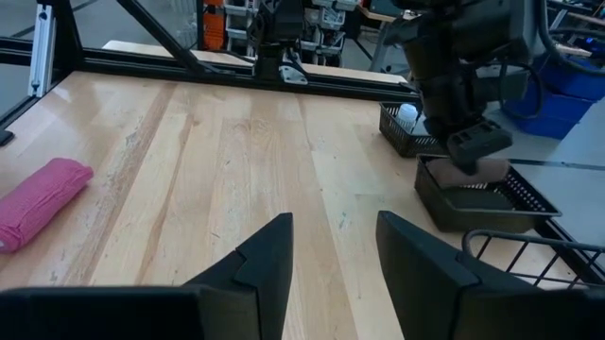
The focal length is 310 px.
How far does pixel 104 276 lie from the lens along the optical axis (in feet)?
0.895

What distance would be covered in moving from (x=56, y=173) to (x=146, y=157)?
108 mm

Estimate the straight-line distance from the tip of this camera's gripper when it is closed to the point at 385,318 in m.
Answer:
0.226

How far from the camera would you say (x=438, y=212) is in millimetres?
392

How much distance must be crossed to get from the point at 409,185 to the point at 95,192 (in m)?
0.412

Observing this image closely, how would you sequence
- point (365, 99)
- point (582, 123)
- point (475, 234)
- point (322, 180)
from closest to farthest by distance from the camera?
1. point (475, 234)
2. point (322, 180)
3. point (365, 99)
4. point (582, 123)

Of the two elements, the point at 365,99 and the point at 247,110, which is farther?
the point at 365,99

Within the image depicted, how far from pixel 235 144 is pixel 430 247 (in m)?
0.420

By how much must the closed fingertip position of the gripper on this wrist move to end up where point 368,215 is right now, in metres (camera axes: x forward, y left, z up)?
(0.285, -0.072, -0.037)

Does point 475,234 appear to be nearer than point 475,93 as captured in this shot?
Yes

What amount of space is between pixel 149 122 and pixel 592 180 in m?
3.151

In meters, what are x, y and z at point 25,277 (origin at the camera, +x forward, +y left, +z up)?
(0.261, 0.240, -0.090)

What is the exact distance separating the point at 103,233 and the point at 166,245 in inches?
2.54

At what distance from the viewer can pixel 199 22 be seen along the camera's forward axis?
7.871 feet

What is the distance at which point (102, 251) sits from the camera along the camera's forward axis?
0.955ft

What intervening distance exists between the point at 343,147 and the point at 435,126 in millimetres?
167

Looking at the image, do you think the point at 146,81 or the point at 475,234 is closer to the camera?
the point at 475,234

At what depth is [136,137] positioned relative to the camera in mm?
439

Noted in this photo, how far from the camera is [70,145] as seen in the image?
40.0cm

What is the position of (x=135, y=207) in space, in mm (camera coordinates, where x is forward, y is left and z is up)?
(339, 188, -39)

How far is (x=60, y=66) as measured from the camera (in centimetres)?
54.1

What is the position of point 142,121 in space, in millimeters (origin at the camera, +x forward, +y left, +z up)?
(473, 251, 79)

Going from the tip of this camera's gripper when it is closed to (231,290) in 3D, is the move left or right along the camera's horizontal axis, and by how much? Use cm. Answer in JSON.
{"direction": "left", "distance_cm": 2.4}

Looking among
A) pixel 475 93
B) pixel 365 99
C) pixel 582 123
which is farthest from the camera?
pixel 582 123

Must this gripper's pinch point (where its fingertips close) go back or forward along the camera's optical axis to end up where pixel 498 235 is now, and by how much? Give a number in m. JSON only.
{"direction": "forward", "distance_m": 0.121}

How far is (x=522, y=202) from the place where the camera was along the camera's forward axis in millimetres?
424

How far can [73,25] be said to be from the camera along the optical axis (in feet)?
1.713
